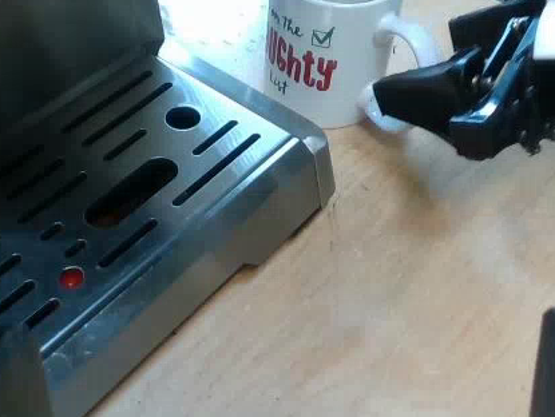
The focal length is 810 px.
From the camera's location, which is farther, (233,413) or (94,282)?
(233,413)

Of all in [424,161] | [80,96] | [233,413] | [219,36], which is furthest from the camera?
[219,36]

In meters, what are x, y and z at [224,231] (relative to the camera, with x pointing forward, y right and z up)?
(0.389, -0.026, -0.011)

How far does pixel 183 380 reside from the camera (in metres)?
0.389

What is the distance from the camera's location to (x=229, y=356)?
1.314 ft

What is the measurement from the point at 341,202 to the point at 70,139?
0.160m

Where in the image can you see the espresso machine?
[4, 3]

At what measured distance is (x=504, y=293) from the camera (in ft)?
1.440

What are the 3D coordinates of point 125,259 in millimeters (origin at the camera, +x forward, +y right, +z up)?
(365, -69, -23)

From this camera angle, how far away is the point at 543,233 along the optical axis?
1.544 ft

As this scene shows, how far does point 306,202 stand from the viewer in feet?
1.446

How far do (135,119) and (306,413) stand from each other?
0.174 meters

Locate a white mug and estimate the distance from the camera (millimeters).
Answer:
(335, 23), 453 millimeters

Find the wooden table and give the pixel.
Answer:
(405, 297)

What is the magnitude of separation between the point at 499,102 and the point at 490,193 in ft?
0.403

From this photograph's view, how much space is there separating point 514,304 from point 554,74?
12.5 centimetres

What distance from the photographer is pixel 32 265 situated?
0.359 metres

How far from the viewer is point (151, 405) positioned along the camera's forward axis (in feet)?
1.244

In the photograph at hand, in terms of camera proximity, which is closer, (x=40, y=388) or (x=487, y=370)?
(x=40, y=388)

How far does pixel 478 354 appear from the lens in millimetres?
412
